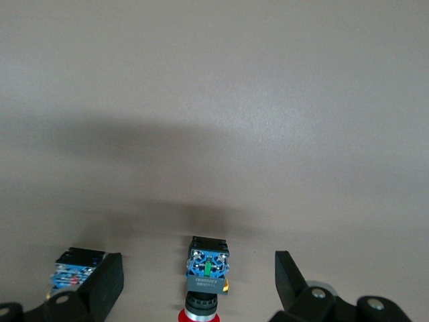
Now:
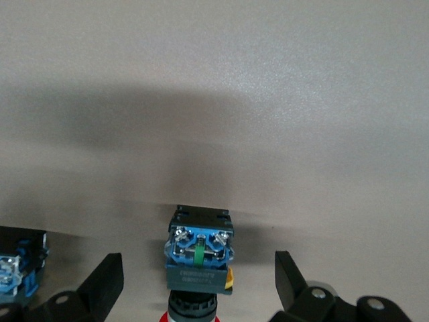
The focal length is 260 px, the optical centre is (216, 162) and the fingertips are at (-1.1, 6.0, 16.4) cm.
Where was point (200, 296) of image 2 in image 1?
[207, 295]
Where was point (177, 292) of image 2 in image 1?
[192, 293]
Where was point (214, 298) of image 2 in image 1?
[215, 297]
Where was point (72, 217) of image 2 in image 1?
[123, 243]
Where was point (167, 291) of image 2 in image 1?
[186, 292]
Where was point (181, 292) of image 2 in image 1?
[195, 292]
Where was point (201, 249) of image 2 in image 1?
[209, 265]
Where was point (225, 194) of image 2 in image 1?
[224, 229]
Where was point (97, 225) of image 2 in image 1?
[142, 248]
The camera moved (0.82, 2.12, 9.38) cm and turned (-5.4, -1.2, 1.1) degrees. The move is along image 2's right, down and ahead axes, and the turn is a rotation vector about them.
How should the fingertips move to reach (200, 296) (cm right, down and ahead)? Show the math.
In image 1: (207, 295)
Lens distortion: small, but there's too little parallax to triangulate reliably
Estimated depth ≈ 14.6 cm
Right of the camera = (x - centre x) · depth / focal length = (200 - 216) · 14.6 / 260 = -0.9 cm
Down from the camera = (y - centre y) · depth / focal length = (296 - 162) · 14.6 / 260 = 7.5 cm
Offset = (right, down, depth) - fingertips = (-0.9, 7.5, 14.6) - (-1.1, 6.0, 16.4) = (0.2, 1.5, -1.8) cm
Between the fingers? maybe
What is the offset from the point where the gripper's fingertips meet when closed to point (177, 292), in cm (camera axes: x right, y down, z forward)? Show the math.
In image 1: (192, 293)
Lens distortion: small
Without the rotation = (192, 293) rotated by (5.4, 1.2, -1.1) degrees = (201, 264)
Disparity in y = 264 - 292 = -28 px
Pixels from centre = 264 - 162 = 102 px
Depth = (focal length · move down - pixels from centre · move ahead) / disparity = (260 · 2.12 - 102 · 9.38) / (-28) = (551.2 - 956.76) / (-28) = -405.56 / (-28) = 14.5 cm
Right of the camera = (x - centre x) · depth / focal length = (177 - 216) · 14.5 / 260 = -2.2 cm
Down from the camera = (y - centre y) · depth / focal length = (292 - 162) · 14.5 / 260 = 7.2 cm
Offset = (right, down, depth) - fingertips = (-2.2, 7.2, 14.5) - (-1.1, 6.0, 16.4) = (-1.1, 1.2, -1.9) cm
Between the fingers? maybe
